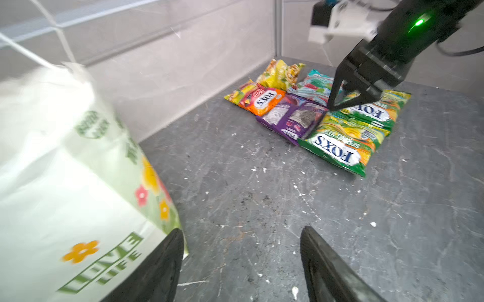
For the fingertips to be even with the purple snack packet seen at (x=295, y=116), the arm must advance 0.346m.
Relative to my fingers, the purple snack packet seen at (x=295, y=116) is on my right.
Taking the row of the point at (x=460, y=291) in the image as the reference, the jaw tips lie above it.
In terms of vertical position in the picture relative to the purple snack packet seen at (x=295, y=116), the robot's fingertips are further down.
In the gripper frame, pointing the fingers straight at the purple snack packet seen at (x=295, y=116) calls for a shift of 0.134m right and 0.046m down.
